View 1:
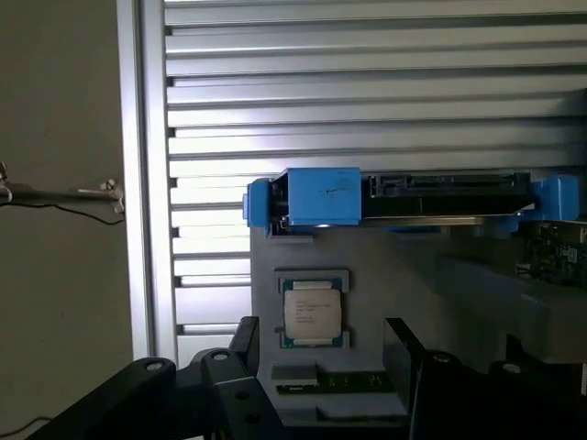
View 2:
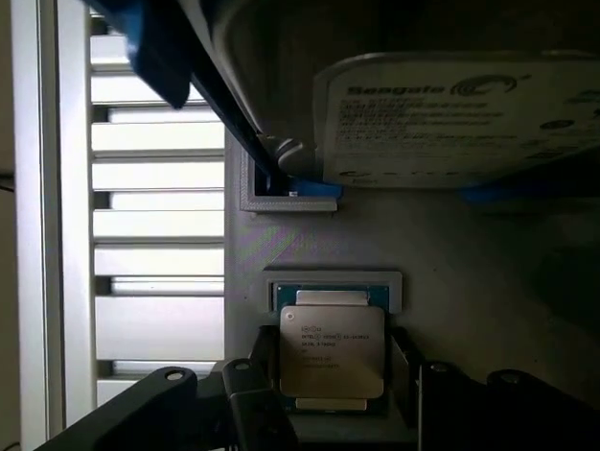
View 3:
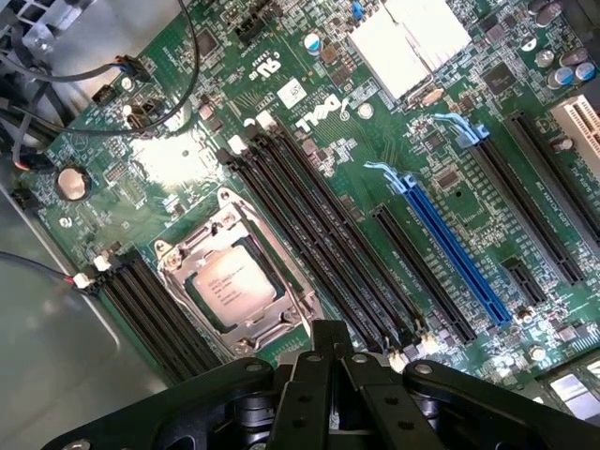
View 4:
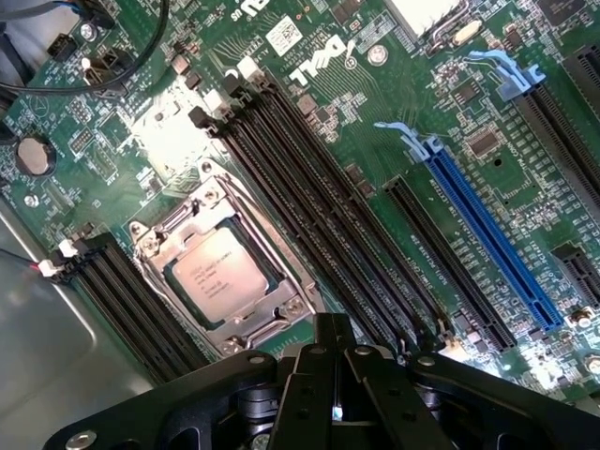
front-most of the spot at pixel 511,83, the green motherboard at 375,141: The spot at pixel 511,83.
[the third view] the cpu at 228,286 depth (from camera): 22cm.
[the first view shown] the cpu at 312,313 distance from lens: 27cm.
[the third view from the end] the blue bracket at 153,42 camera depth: 4cm.
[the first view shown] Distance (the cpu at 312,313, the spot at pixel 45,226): 116cm.
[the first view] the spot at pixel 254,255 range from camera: 28cm.
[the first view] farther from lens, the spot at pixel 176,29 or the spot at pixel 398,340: The spot at pixel 176,29.
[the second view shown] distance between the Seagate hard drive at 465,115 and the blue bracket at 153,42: 5cm.
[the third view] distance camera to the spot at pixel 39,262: 23cm.
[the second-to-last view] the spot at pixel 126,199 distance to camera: 23cm.
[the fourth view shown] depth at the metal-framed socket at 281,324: 19cm.
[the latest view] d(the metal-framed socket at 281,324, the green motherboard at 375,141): 10cm.
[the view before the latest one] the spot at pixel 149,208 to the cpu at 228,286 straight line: 7cm.
